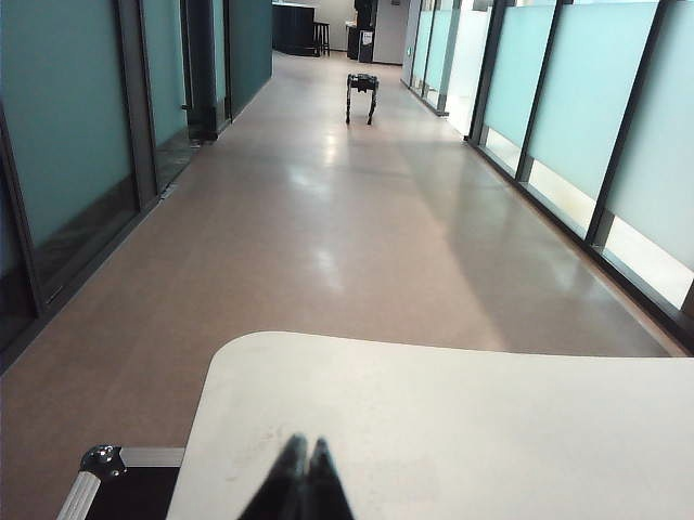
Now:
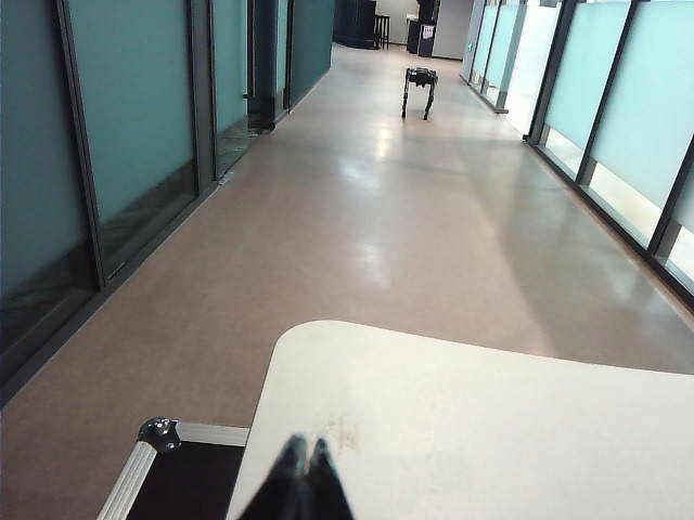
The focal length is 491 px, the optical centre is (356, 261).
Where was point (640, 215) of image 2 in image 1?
[576, 207]
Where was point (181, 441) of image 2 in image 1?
[126, 467]
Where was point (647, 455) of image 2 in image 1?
[579, 437]
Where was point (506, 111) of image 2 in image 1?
[447, 113]
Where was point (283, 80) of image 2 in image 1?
[223, 90]
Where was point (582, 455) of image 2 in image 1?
[518, 443]
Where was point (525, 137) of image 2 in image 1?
[466, 137]
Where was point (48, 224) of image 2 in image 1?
out of view
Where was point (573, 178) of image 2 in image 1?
[512, 175]
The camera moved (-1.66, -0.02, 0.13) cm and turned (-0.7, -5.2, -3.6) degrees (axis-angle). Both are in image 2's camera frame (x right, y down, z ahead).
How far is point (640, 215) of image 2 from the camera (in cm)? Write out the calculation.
In image 1: (576, 207)
Lens distortion: small
Without the rotation = (576, 207) rotated by (0.7, 5.2, 3.6) degrees = (636, 214)
Shift in x = 636 - 640 = -4 px, too small to triangulate
Estimated depth ≈ 263.9 cm
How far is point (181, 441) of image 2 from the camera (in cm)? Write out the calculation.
In image 1: (126, 467)
Lens distortion: small
Without the rotation = (126, 467) rotated by (0.7, 5.2, 3.6) degrees = (168, 440)
Shift in x = 168 - 181 = -13 px
Pixels from centre = 168 - 356 = -188 px
Depth = (focal length * move right - pixels from centre * move ahead) / shift = (491 * (-1.66) - (-188) * 0.13) / (-13) = (-815.06 - (-24.44)) / (-13) = -790.62 / (-13) = 60.8 cm
